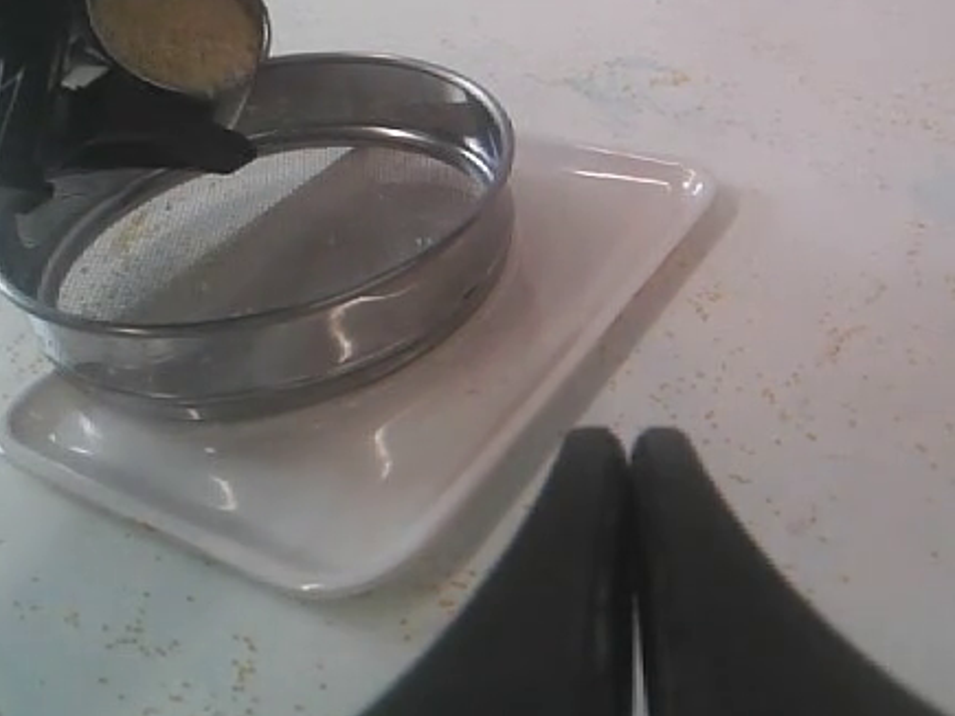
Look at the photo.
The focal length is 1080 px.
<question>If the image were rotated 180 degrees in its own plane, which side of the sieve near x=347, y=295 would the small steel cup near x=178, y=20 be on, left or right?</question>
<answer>right</answer>
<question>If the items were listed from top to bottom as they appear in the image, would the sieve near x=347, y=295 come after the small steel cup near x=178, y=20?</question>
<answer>yes</answer>
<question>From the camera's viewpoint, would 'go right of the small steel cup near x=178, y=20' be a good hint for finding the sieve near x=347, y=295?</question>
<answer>yes</answer>
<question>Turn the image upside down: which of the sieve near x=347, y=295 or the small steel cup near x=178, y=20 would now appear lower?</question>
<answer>the small steel cup</answer>
